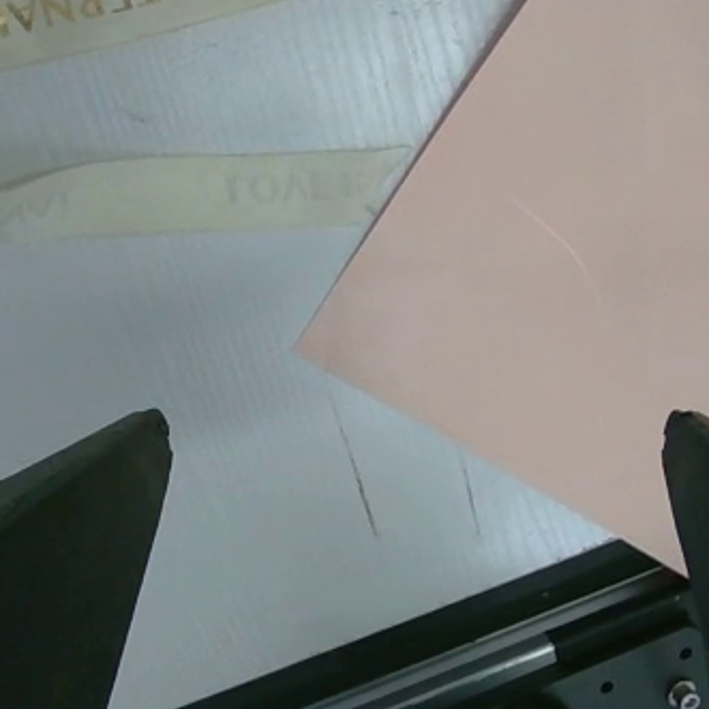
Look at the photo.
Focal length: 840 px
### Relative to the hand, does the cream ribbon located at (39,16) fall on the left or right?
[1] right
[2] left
[2]

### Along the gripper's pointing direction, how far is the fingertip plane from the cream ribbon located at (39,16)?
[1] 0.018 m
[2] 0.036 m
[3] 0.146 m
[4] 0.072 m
[3]

